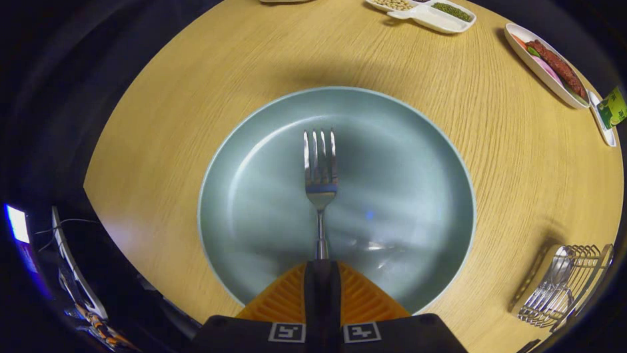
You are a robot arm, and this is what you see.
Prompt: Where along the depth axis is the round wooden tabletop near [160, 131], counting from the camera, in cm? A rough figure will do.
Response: Approx. 22 cm.

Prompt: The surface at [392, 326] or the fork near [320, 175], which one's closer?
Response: The surface at [392, 326].

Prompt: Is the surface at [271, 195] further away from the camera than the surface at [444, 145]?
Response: Yes.

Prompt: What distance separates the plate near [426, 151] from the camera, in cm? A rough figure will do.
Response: Approx. 15 cm.

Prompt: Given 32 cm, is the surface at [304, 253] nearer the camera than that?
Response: Yes.

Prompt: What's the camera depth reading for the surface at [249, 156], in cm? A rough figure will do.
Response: Approx. 17 cm.

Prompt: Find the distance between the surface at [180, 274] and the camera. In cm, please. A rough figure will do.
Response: Approx. 18 cm.

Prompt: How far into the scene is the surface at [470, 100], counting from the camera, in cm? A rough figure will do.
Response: Approx. 16 cm.

